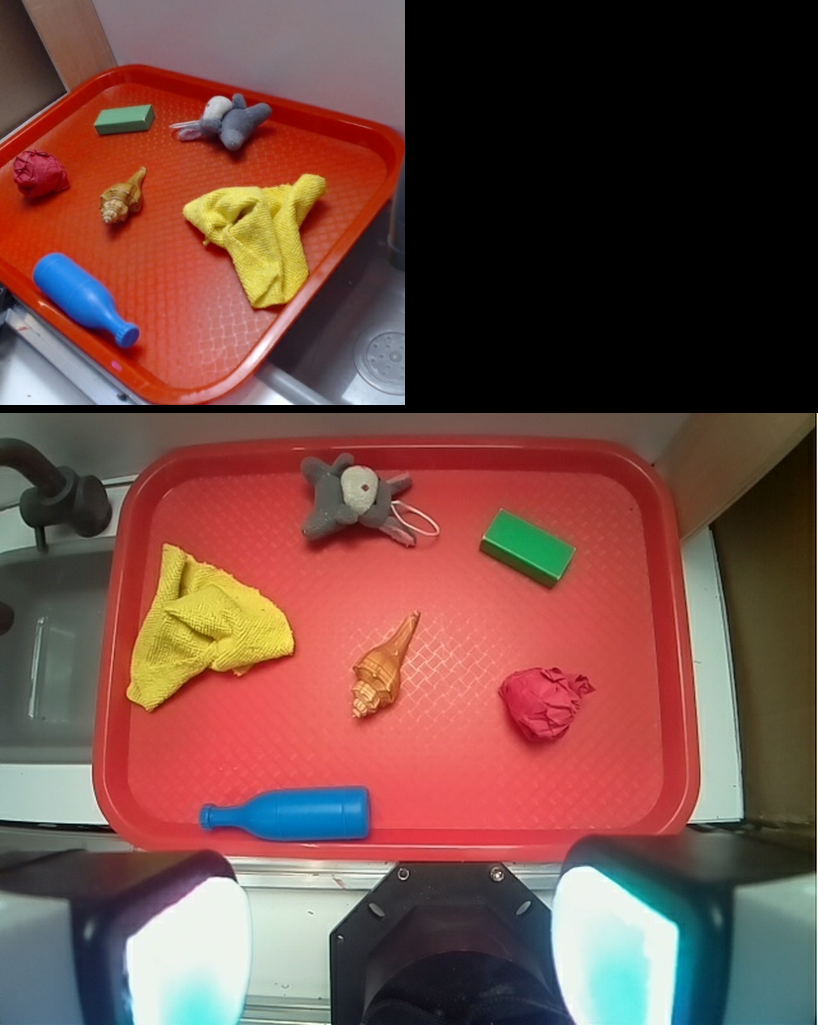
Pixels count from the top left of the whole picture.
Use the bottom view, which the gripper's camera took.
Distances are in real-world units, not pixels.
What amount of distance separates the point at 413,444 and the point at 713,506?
0.219 m

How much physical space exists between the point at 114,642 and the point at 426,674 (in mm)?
235

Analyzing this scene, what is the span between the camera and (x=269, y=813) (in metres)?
0.276

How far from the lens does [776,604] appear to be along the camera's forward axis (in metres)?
0.267

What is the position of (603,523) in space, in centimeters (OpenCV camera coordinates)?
(16.8, -15.9, 32.0)

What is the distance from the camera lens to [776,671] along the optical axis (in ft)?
0.891

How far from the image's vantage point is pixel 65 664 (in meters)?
0.333

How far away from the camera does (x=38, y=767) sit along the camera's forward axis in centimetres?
32.6

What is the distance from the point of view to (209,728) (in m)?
0.310

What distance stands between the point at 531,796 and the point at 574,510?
0.740 feet

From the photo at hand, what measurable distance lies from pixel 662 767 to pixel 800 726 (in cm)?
9.2

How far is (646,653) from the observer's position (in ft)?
1.014

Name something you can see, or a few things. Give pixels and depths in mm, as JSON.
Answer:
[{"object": "tray", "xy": [127, 795], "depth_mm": 305}, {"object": "grey plush mouse", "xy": [355, 496], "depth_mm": 298}, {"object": "yellow cloth", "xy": [205, 627], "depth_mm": 300}, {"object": "tan shell", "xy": [382, 665], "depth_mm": 294}, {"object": "crumpled red ball", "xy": [546, 702], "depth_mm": 277}, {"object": "blue bottle", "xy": [293, 813], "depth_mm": 274}]

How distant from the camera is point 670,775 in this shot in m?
0.292

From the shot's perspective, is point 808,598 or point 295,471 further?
point 295,471

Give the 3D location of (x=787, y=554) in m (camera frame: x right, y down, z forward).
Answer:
(0.268, -0.115, 0.251)
